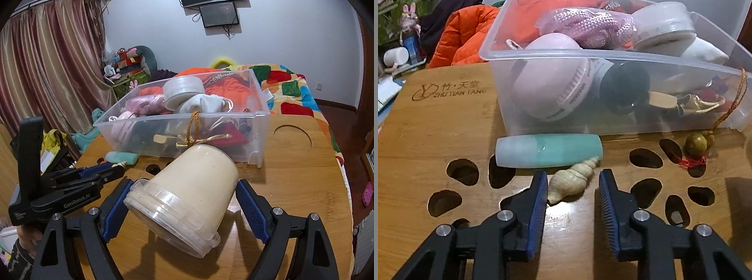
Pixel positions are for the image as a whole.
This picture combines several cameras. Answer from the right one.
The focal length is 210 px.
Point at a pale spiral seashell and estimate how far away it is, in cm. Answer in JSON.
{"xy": [571, 180], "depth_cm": 12.1}
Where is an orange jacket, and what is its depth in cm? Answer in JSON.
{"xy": [462, 39], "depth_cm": 34.8}
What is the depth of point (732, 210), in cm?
12.4
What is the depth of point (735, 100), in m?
0.130
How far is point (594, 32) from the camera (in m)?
0.146
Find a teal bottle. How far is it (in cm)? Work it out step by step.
Location: (549, 149)
Endpoints: (494, 153), (603, 149)
Size in the image = sqrt((603 - 494)^2 + (153 - 149)^2) = 109 px
True size ≈ 7.2 cm
Distance from the camera = focal length * true size / size in the image = 210 * 7.2 / 109 = 13.9 cm
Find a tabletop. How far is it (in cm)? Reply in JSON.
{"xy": [421, 141], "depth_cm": 13.7}
